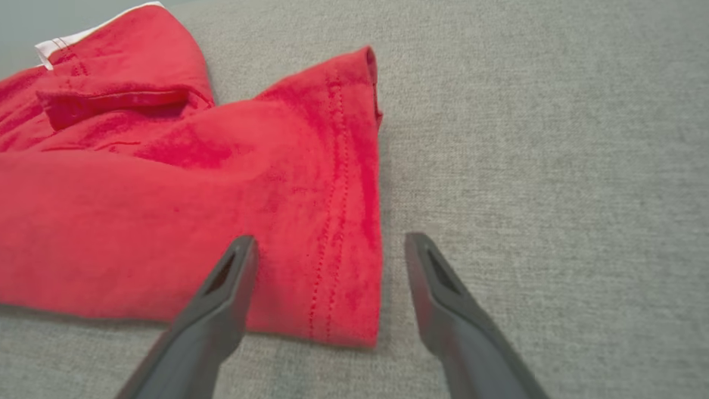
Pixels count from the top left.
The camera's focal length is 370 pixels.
measured distance the point at (680, 144) to the garment located at (136, 170) (mm) = 195
farther target (the point at (62, 122), the garment located at (136, 170)) = point at (62, 122)
the point at (290, 116) depth (mm) = 148
camera-to-point at (640, 58) distance (mm) = 173
